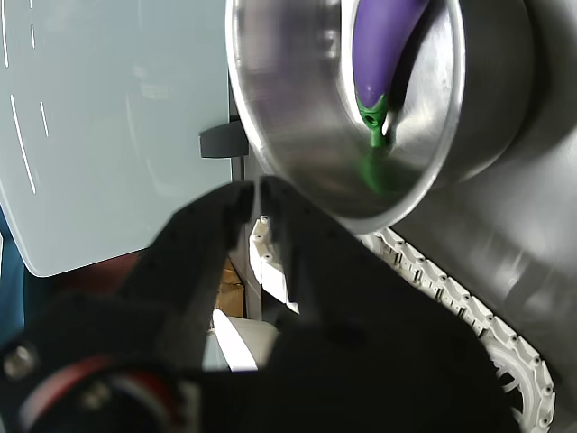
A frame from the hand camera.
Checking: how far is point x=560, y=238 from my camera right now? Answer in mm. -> about 177 mm
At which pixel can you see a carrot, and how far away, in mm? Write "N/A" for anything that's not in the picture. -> N/A
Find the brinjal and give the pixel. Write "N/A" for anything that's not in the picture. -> x=382, y=36
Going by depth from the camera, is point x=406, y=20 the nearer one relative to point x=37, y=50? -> yes
